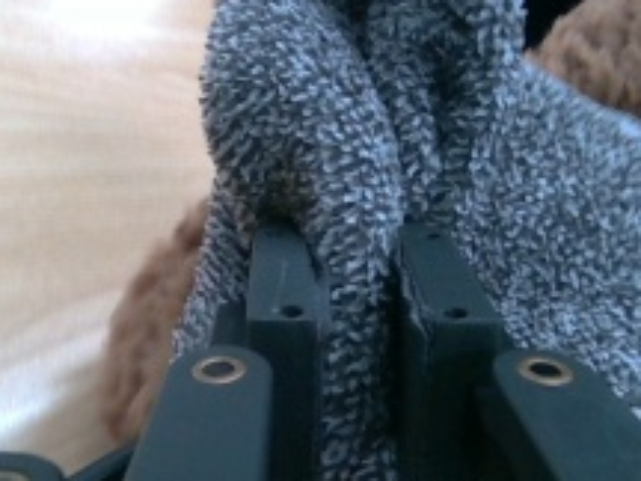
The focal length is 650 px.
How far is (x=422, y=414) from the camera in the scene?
0.08 meters

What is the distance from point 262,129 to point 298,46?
0.01 metres

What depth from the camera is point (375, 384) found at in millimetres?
98

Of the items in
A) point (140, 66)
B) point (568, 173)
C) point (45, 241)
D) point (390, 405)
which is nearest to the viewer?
point (390, 405)

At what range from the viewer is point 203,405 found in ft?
0.23

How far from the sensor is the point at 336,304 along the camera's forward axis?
3.84 inches

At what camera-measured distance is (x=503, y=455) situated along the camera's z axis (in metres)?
0.08

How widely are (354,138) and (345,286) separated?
0.02 metres

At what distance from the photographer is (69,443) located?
0.541 feet

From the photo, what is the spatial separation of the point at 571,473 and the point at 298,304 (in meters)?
0.04

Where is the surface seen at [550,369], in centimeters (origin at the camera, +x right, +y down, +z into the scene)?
(2.8, 1.6, 7.7)

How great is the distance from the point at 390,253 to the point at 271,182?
2.3cm

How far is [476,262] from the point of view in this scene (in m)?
0.12

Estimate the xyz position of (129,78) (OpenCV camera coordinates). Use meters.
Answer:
(-0.084, -0.071, 0.287)

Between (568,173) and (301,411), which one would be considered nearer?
(301,411)

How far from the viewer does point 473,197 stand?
12.4 centimetres

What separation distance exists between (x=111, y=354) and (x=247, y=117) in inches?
4.29

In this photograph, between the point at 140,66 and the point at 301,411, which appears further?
the point at 140,66

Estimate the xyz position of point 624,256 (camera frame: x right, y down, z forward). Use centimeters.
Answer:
(5.8, 0.3, 12.5)

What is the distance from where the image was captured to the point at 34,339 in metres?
0.18

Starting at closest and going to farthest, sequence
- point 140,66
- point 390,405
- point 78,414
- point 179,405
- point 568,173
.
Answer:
point 179,405 < point 390,405 < point 568,173 < point 78,414 < point 140,66

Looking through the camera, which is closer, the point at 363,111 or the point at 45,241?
the point at 363,111

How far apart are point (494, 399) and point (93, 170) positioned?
0.649 ft
